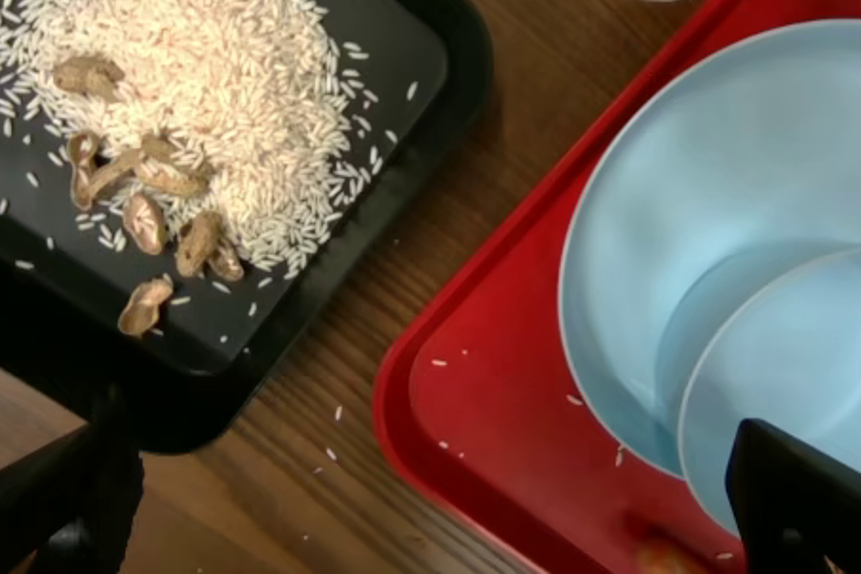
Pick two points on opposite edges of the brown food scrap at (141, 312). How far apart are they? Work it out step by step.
Physical size ~ 2.7 cm
Edges: (129, 336), (161, 277)
Apparent size = sqrt((161 - 129)**2 + (336 - 277)**2) = 67 px
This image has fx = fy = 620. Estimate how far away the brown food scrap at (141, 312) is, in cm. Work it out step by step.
Distance = focal length * physical size / apparent size = 620 * 2.7 / 67 = 25.0 cm
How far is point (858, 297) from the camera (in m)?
0.25
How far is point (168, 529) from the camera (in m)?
0.27
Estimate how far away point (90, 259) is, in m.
0.23
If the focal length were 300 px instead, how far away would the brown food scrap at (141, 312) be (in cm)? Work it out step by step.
Distance = focal length * physical size / apparent size = 300 * 2.7 / 67 = 12.1 cm
